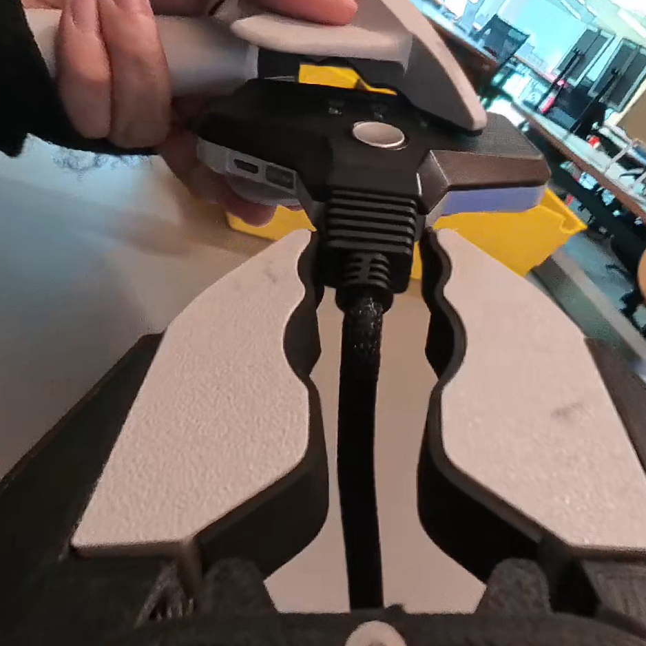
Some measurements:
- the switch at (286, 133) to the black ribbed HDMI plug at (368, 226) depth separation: 2.3 cm
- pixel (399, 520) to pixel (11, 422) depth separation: 5.2 cm
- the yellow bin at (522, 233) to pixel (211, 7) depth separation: 24.7 cm
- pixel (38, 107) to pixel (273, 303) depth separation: 6.6 cm
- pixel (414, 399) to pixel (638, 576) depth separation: 26.8 cm
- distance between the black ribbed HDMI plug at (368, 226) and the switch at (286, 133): 4.3 cm
